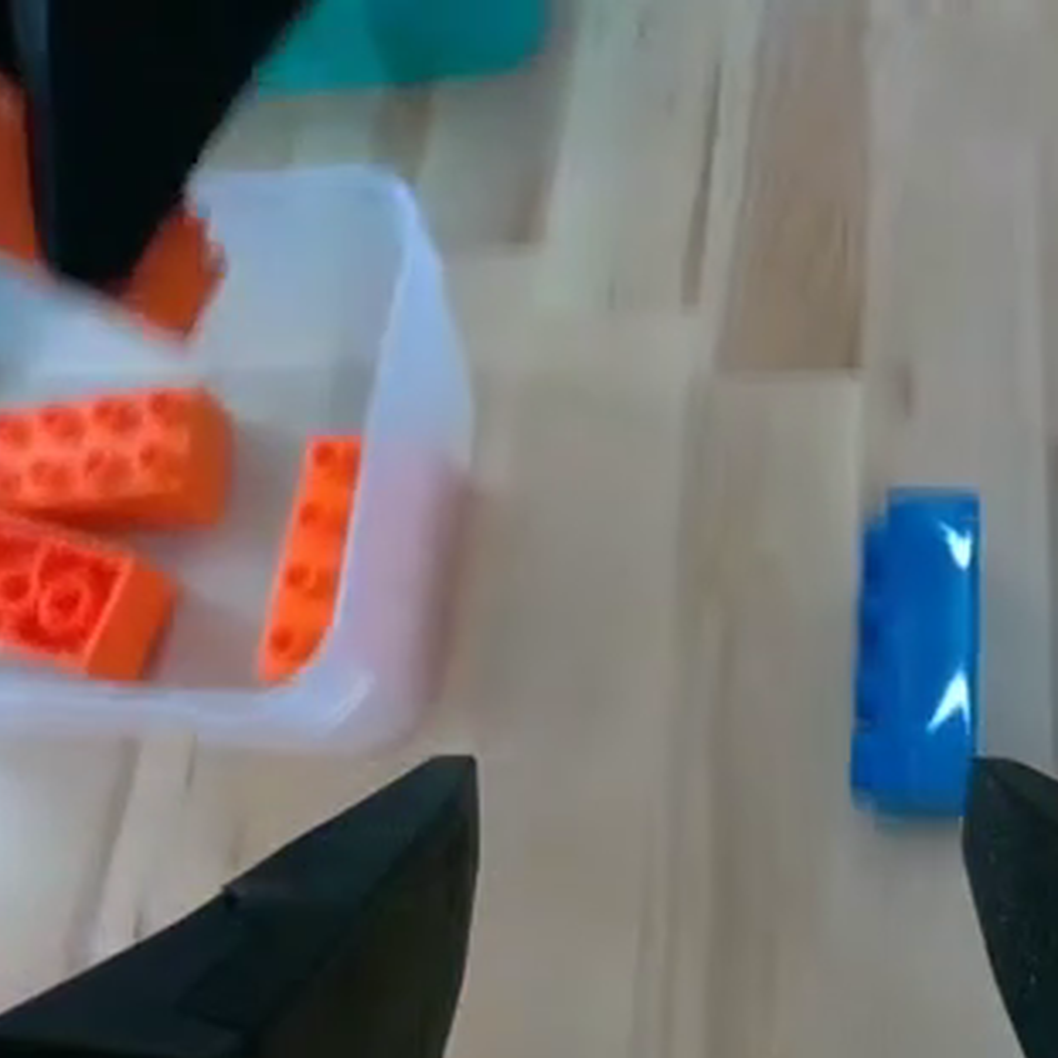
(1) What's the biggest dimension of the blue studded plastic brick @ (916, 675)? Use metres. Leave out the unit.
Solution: 0.067
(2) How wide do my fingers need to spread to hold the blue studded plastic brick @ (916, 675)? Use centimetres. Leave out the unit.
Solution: 2.4
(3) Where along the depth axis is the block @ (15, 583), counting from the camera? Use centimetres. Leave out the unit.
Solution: 28.5
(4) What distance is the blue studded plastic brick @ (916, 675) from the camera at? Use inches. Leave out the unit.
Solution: 8.7
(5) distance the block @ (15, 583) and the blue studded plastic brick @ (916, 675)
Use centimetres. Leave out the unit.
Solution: 22.8
